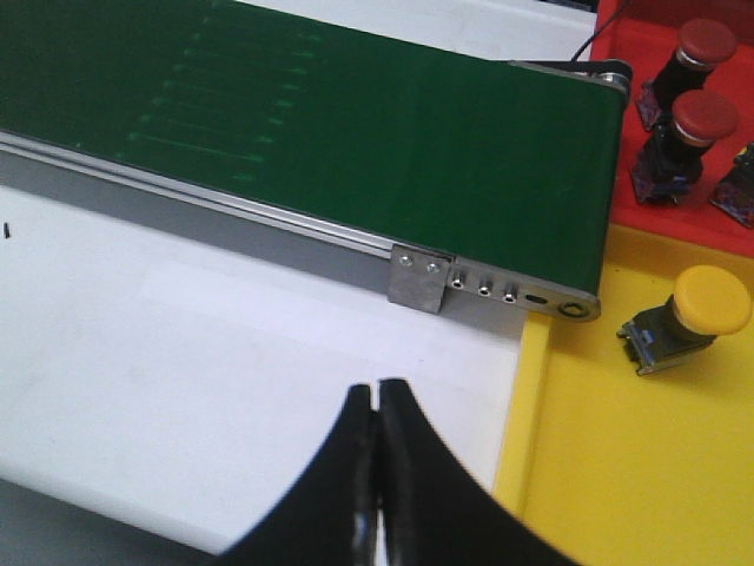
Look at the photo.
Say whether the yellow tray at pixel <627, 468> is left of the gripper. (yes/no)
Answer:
no
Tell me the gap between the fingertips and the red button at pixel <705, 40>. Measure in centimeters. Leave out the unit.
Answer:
38.7
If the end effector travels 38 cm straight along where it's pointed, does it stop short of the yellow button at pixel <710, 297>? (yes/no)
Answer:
no
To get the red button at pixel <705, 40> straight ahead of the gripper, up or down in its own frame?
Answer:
up
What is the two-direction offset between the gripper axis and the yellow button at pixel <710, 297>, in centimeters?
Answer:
right: 16.5 and down: 4.5
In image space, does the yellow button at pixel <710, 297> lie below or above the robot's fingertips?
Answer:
above
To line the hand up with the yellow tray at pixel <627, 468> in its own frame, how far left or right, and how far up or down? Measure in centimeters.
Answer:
right: 13.8 and down: 14.8
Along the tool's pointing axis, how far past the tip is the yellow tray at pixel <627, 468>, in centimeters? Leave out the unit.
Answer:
17.0
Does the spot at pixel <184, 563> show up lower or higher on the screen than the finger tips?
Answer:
lower
